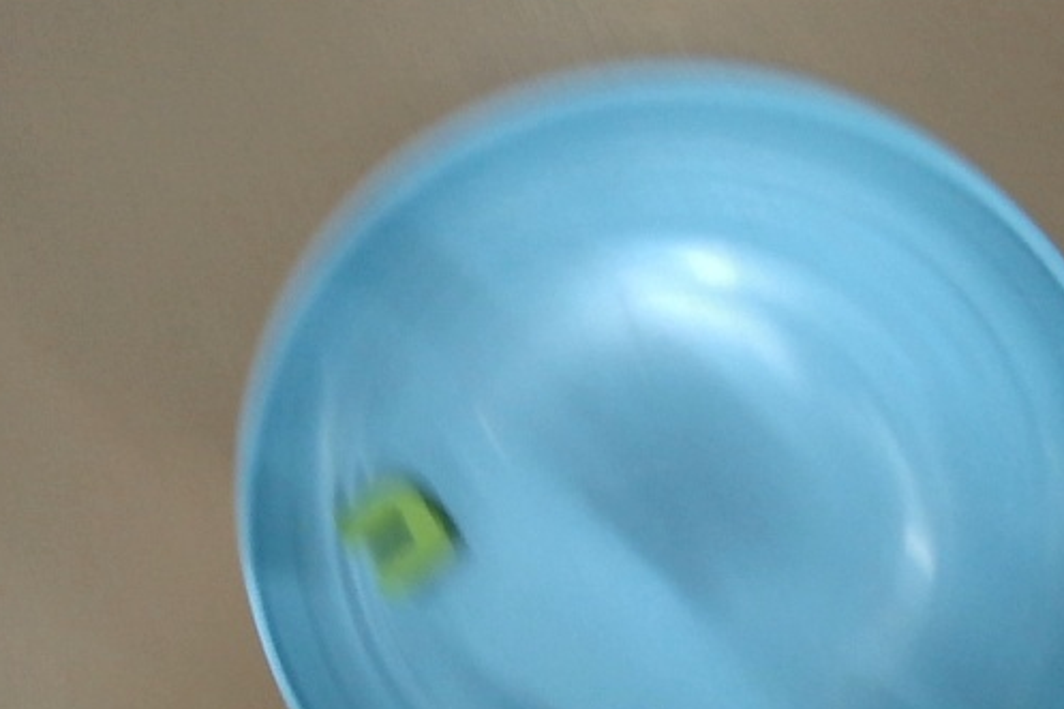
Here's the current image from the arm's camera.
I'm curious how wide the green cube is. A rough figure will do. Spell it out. Two centimetres.
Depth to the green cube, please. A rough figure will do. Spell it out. Twenty-one centimetres.
